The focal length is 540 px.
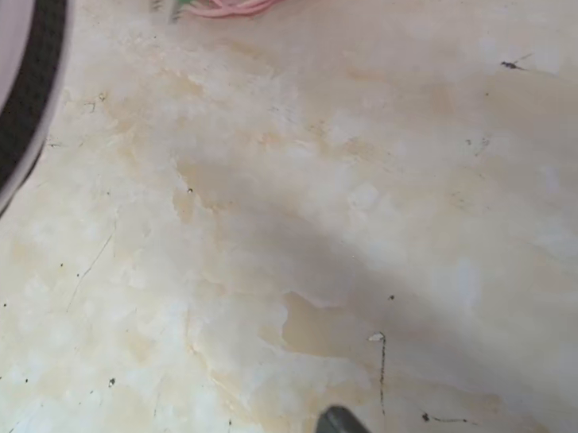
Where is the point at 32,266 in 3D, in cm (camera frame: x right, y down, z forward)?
(-18.3, 3.6, 36.1)

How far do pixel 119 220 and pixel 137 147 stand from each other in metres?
0.062

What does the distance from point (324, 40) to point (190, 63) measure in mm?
108

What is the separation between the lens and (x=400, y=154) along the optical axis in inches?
13.72

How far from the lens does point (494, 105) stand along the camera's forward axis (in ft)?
1.158

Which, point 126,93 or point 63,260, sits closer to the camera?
point 63,260

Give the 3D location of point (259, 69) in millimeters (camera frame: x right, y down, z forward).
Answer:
(-23, -106, 411)

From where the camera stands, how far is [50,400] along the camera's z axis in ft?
1.015

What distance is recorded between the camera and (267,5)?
439 mm

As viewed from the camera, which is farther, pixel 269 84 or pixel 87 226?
pixel 269 84

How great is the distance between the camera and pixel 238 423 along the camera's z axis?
0.943 feet

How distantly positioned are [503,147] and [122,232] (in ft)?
0.763

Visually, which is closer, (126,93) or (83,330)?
(83,330)

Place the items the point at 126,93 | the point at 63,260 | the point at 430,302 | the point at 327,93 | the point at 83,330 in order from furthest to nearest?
the point at 126,93
the point at 327,93
the point at 63,260
the point at 83,330
the point at 430,302

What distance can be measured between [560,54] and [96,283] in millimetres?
309

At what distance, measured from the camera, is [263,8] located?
0.438 meters

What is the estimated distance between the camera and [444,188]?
0.332 m

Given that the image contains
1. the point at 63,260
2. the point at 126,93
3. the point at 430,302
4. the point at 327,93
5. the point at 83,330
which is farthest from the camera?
the point at 126,93

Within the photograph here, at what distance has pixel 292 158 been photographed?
363 mm

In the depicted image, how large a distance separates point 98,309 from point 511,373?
21.7cm

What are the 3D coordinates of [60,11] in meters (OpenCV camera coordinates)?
(-0.033, -0.028, 0.070)

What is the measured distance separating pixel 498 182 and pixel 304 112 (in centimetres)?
12.0

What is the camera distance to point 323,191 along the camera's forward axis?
1.136 ft
